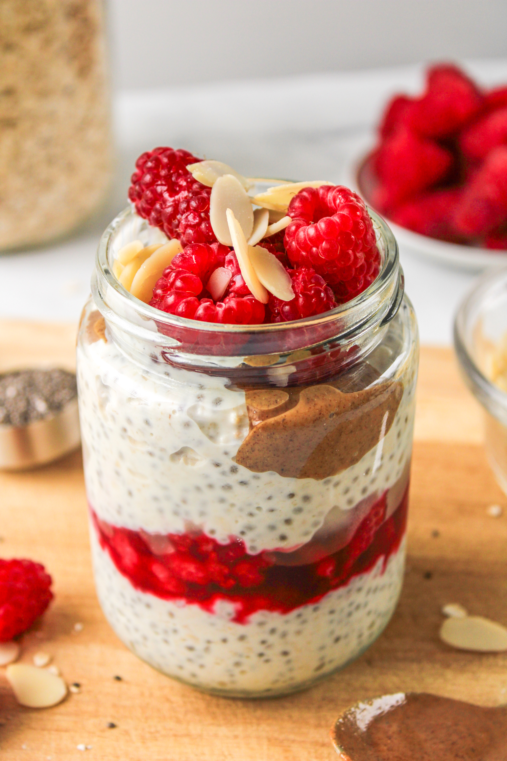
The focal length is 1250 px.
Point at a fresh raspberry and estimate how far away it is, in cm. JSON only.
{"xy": [194, 284], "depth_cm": 28.6}
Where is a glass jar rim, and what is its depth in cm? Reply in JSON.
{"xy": [324, 323], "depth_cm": 28.2}
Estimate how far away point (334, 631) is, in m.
0.324
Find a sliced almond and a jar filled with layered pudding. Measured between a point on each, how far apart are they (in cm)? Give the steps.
Sliced almond: pixel (245, 259), depth ≈ 28.5 cm
Jar filled with layered pudding: pixel (245, 426), depth ≈ 28.4 cm
Gap across the image ≈ 3.8 cm
Depth gap = 28.5 - 28.4 = 0.1 cm
Straight-line distance = √(gap across the image² + depth gap²) = √(3.8² + 0.1²) = 3.8 cm
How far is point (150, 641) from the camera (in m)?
0.329
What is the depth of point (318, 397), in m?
0.287
